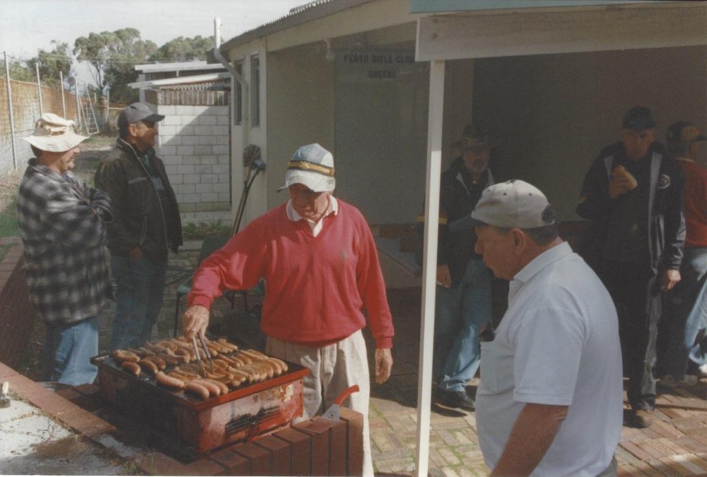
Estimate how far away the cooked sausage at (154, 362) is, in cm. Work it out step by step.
Edges: (141, 359), (166, 366)
True size ≈ 11.0 cm
Size in the image = √((166 − 141)² + (366 − 359)²) = 26 px
Focal length ≈ 710 px
Distance from the camera = focal length × true size ÷ size in the image = 710 × 11.0 ÷ 26 = 300.4 cm
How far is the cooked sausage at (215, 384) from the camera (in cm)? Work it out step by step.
Edges: (201, 379), (226, 393)
True size ≈ 11.1 cm
Size in the image = √((226 − 201)² + (393 − 379)²) = 29 px
Distance from the camera = focal length × true size ÷ size in the image = 710 × 11.1 ÷ 29 = 271.8 cm
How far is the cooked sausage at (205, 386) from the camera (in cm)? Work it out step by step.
Edges: (191, 380), (220, 395)
True size ≈ 12.0 cm
Size in the image = √((220 − 191)² + (395 − 380)²) = 33 px
Distance from the camera = focal length × true size ÷ size in the image = 710 × 12.0 ÷ 33 = 258.2 cm
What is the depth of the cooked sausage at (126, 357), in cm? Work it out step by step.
Edges: (113, 355), (139, 356)
True size ≈ 11.3 cm
Size in the image = √((139 − 113)² + (356 − 355)²) = 26 px
Distance from the camera = focal length × true size ÷ size in the image = 710 × 11.3 ÷ 26 = 308.6 cm
